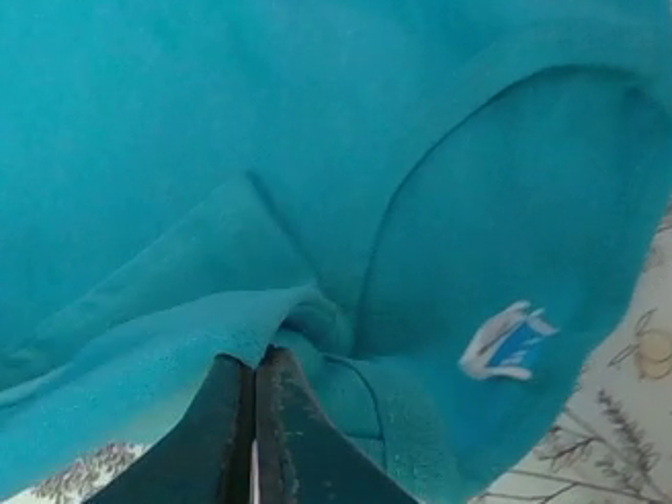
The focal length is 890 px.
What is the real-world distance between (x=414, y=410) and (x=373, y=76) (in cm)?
10.8

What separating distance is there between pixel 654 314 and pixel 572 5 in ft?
0.30

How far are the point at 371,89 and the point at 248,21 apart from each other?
52mm

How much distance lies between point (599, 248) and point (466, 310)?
42 millimetres

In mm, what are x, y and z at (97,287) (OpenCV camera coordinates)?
(-86, 13, 313)

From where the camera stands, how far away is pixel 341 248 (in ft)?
0.94

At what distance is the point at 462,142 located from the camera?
0.917 feet

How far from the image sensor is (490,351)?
257mm

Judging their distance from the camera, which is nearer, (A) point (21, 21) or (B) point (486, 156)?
(B) point (486, 156)

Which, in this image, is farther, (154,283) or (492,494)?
(154,283)

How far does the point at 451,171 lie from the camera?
279 millimetres

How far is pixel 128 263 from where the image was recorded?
310mm

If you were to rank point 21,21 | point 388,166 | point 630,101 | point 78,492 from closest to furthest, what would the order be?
point 630,101
point 388,166
point 78,492
point 21,21

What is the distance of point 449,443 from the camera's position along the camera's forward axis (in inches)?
9.98

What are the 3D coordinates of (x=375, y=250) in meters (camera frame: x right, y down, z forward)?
(0.012, 0.000, 0.284)

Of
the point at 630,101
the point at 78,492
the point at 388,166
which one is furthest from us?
the point at 78,492

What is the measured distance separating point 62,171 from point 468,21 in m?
0.15

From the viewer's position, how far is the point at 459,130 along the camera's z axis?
280 mm

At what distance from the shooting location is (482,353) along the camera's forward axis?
0.848 feet

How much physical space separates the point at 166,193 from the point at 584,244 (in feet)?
0.46

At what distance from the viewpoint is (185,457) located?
0.310ft

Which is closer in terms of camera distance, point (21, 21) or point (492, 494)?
point (492, 494)

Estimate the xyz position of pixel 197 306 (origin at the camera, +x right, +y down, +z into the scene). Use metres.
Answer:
(-0.045, 0.018, 0.286)
